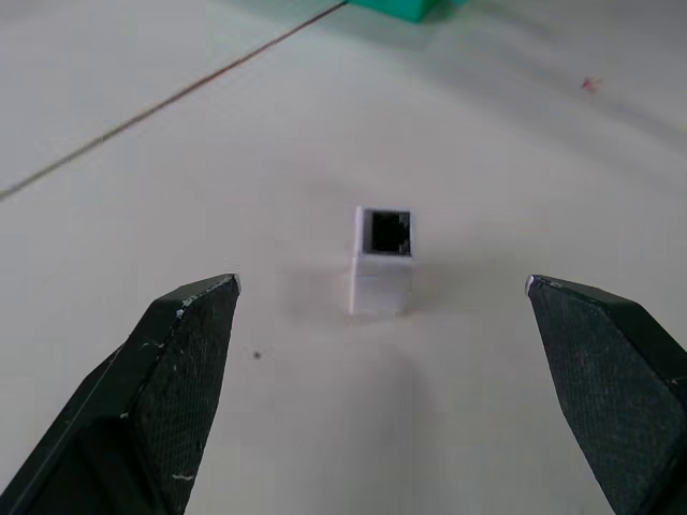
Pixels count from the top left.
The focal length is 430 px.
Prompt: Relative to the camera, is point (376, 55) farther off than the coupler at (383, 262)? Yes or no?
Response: yes

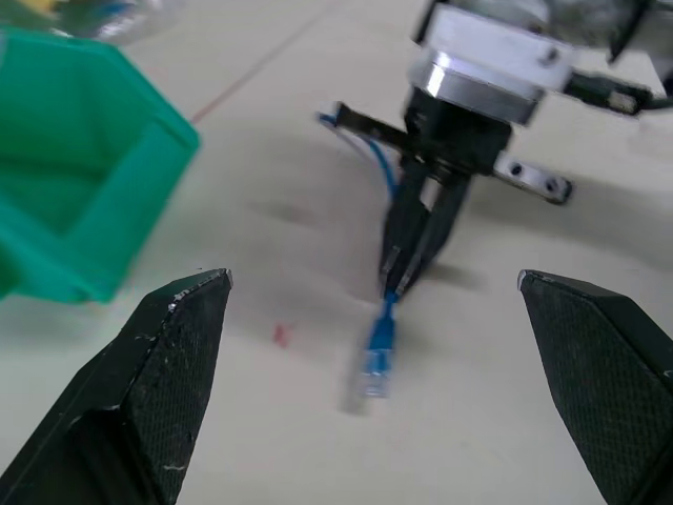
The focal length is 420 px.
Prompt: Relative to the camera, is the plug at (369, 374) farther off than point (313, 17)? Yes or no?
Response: no

